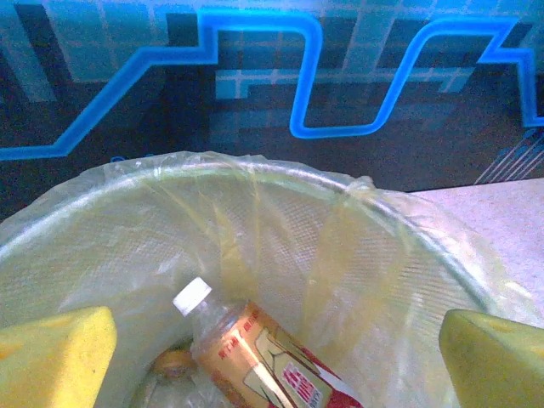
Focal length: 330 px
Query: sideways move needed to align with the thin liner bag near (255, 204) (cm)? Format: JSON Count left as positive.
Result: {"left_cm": 1.4}
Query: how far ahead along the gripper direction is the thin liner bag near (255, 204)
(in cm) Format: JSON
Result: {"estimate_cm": 11.9}
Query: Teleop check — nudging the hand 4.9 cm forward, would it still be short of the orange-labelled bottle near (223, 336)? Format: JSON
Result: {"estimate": true}
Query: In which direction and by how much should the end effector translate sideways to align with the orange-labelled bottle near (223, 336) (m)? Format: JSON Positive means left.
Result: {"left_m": 0.040}
